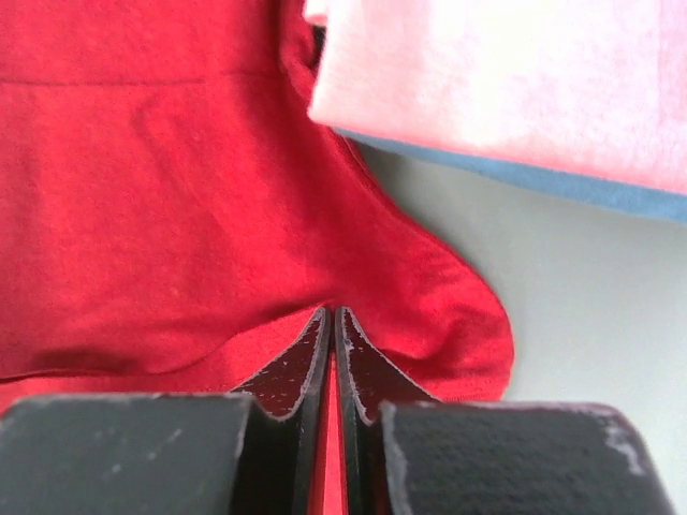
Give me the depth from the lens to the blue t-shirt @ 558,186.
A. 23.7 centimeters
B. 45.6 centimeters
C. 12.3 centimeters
C
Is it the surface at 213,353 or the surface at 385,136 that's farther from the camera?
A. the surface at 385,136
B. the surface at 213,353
B
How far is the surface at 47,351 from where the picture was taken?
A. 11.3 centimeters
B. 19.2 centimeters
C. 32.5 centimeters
B
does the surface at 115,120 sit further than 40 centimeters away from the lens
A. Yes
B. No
B
